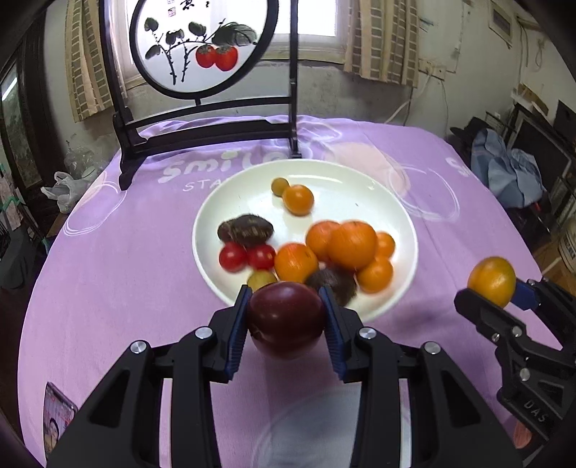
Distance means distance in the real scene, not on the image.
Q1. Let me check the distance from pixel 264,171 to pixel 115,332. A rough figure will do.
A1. 29 centimetres

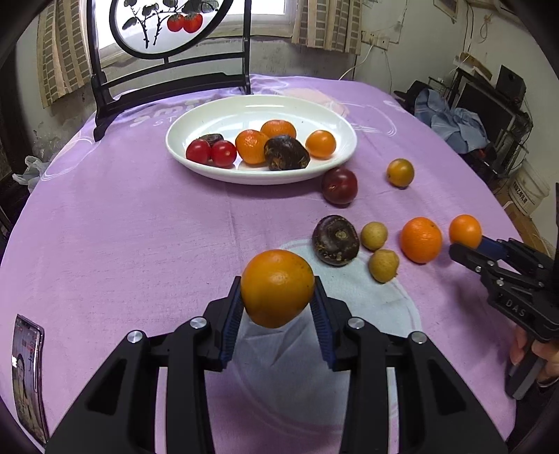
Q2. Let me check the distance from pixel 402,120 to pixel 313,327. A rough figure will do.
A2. 48 centimetres

